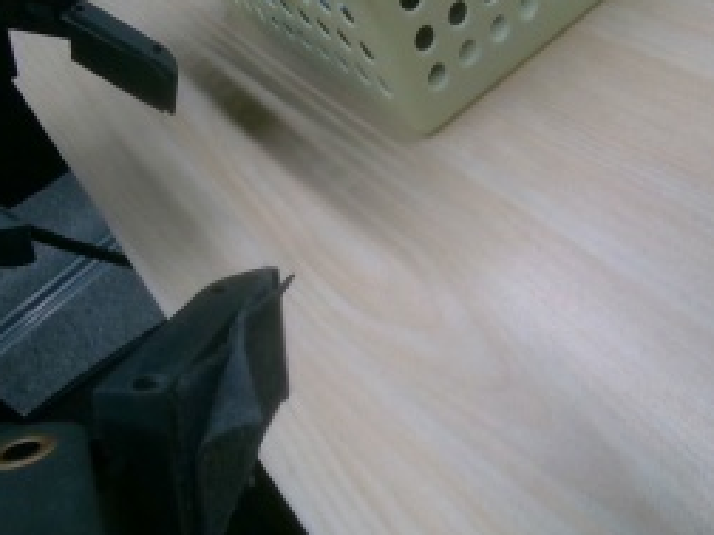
What distance is there between the point at 128,219 and the point at 185,151?
A) 4.0 centimeters
B) 6.0 centimeters
C) 2.6 centimeters
D) 1.7 centimeters

A

What distance is there between the point at 313,312 and the point at 409,145?
A) 3.8 centimeters
B) 7.6 centimeters
C) 30.7 centimeters
D) 15.3 centimeters

B

What distance is there between the point at 678,216 and the point at 466,159?
A) 16.9 centimeters
B) 7.7 centimeters

B

depth from camera for the point at 185,151
A) 15.3 centimeters
B) 8.1 centimeters
C) 29.1 centimeters
D) 4.3 centimeters

C

Is the point at 128,219 more in the foreground than the point at 508,462?
A) No
B) Yes

A

How far does the point at 678,216 lie from the point of view of this shot?
A) 37.1 centimeters
B) 17.1 centimeters
C) 80.3 centimeters

B

